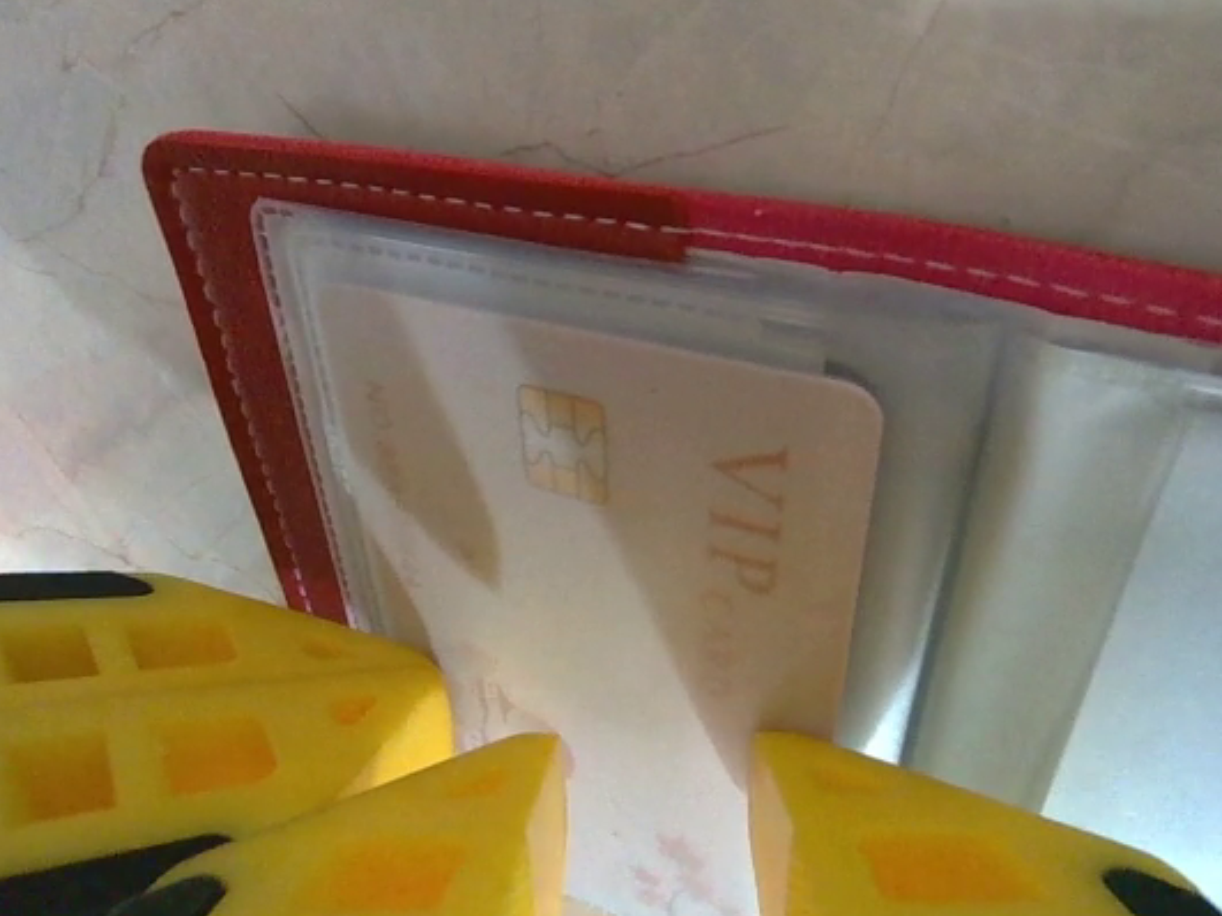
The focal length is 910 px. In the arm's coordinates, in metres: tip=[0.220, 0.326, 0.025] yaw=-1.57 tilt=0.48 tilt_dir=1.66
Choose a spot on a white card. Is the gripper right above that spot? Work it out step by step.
White card: pixel (615, 525)
Going straight down, the gripper lands at: (680, 742)
Gap right in the picture ≈ -0.006 m
Gap up in the picture ≈ 0.026 m
Picture right, in the arm's axes = (cos(yaw), sin(yaw)) = (cos(-1.57), sin(-1.57)) = (0.001, -1.000)
Picture up, in the arm's axes = (-sin(yaw), cos(yaw)) = (1.000, 0.001)
Move = gap right * picture right + gap up * picture up = -0.006 * (0.001, -1.000) + 0.026 * (1.000, 0.001) = (0.026, 0.006) m
Target = tip + move = (0.220, 0.326) + (0.026, 0.006) = (0.246, 0.332) m
Length of the move = sqrt(0.026^2 + 0.006^2) = 0.027 m
Lined up (within 0.02 m)? 0.027 >= 0.02, so no
